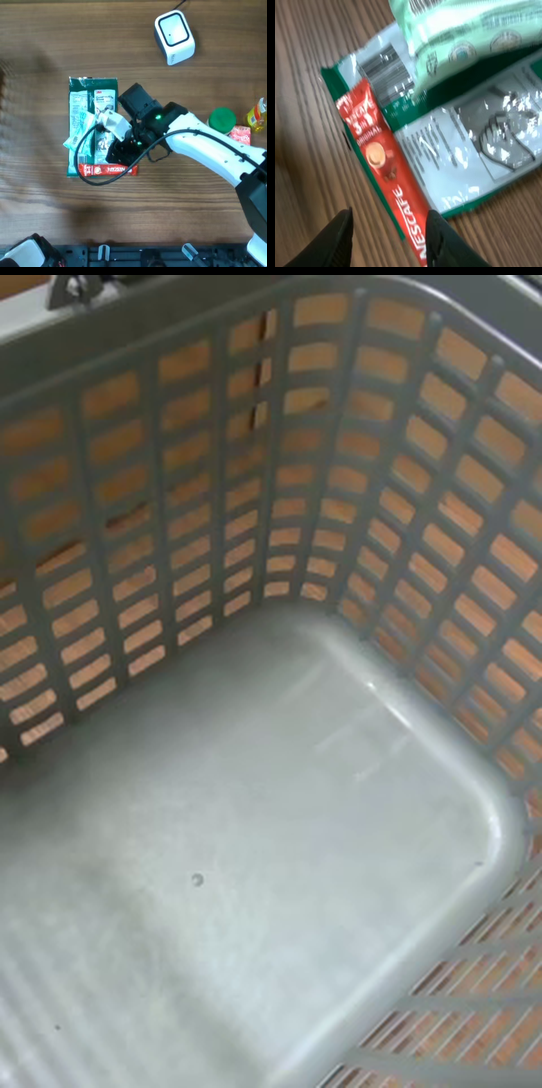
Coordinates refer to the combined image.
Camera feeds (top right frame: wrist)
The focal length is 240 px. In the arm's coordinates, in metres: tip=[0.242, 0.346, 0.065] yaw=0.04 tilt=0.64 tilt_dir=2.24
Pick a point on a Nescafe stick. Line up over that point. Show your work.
Nescafe stick: pixel (382, 161)
Spot straight below the gripper: (429, 195)
Error right in the picture ≈ -0.028 m
Error up in the picture ≈ 0.021 m
Picture right, in the arm's axes = (cos(yaw), sin(yaw)) = (cos(0.04), sin(0.04)) = (0.999, 0.040)
Picture up, in the arm's axes = (-sin(yaw), cos(yaw)) = (-0.040, 0.999)
Move = error right × picture right + error up × picture up = -0.028 × (0.999, 0.040) + 0.021 × (-0.040, 0.999) = (-0.029, 0.020) m
New position = tip + move = (0.242, 0.346) + (-0.029, 0.020) = (0.213, 0.366) m
Length of the move = √((-0.029)² + 0.020²) = 0.035 m
Lined up before moving (within 0.02 m)? 0.035 ≥ 0.02, so no
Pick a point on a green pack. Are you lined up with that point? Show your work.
Green pack: pixel (491, 144)
Spot straight below the gripper: (429, 195)
Error right in the picture ≈ 0.037 m
Error up in the picture ≈ 0.032 m
Picture right, in the arm's axes = (cos(yaw), sin(yaw)) = (cos(0.04), sin(0.04)) = (0.999, 0.040)
Picture up, in the arm's axes = (-sin(yaw), cos(yaw)) = (-0.040, 0.999)
Move = error right × picture right + error up × picture up = 0.037 × (0.999, 0.040) + 0.032 × (-0.040, 0.999) = (0.036, 0.033) m
New position = tip + move = (0.242, 0.346) + (0.036, 0.033) = (0.278, 0.379) m
Length of the move = √(0.036² + 0.033²) = 0.049 m
Lined up (within 0.02 m)? 0.049 ≥ 0.02, so no
